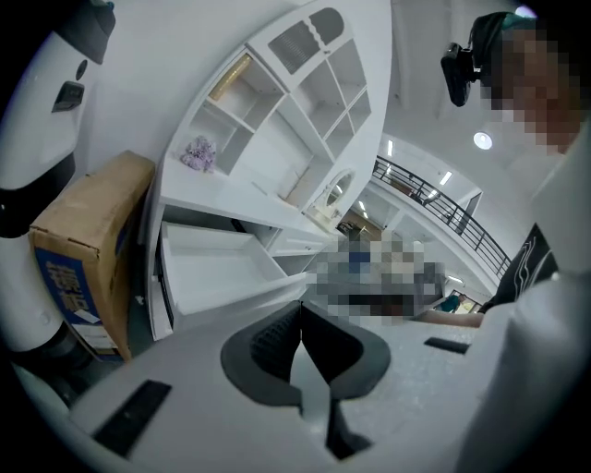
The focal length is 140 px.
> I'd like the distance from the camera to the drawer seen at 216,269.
Approximately 0.386 metres.
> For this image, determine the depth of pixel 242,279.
Approximately 0.426 metres.
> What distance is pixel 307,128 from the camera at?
Approximately 0.757 metres.
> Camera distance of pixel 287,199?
Approximately 1.151 metres.
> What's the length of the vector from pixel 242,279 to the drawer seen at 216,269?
Approximately 0.089 metres.
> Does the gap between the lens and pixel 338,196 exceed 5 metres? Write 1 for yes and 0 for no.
0
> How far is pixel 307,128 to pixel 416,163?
Approximately 5.727 metres.
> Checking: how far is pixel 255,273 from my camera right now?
Approximately 0.490 metres.
